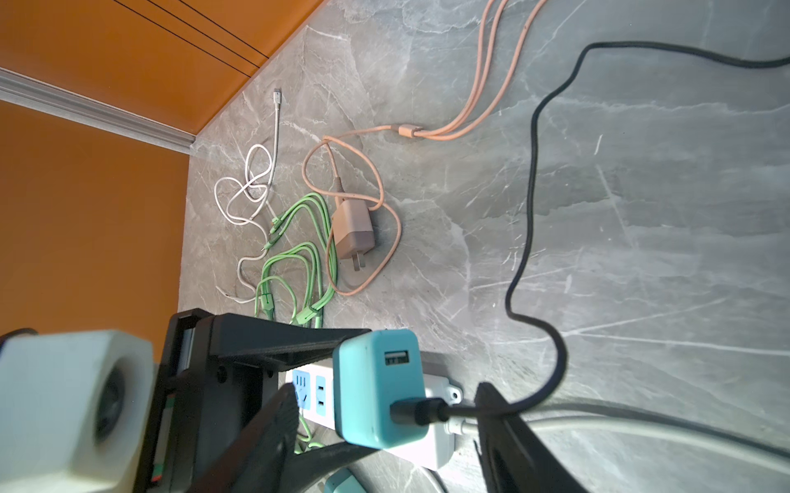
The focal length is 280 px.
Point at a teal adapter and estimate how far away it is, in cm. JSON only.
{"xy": [377, 363], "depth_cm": 11.2}
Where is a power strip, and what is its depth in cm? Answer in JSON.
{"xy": [429, 452], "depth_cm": 19.3}
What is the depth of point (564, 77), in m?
0.190
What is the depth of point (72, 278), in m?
0.577
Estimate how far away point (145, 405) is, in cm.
8.8
